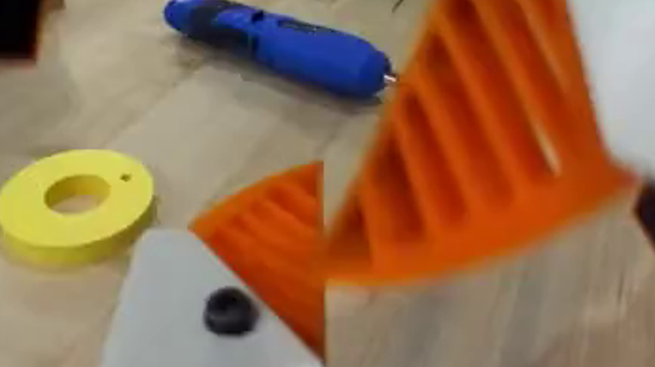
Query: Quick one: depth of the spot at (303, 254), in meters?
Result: It's 0.134 m away.
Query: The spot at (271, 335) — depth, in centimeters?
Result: That's 10.6 cm.
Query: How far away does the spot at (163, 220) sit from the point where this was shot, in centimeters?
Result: About 41.3 cm from the camera.
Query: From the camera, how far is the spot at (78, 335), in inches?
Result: It's about 13.5 in away.
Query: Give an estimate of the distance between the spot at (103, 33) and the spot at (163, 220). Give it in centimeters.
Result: Around 25.8 cm.
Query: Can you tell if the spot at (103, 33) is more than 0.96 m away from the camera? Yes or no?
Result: No.
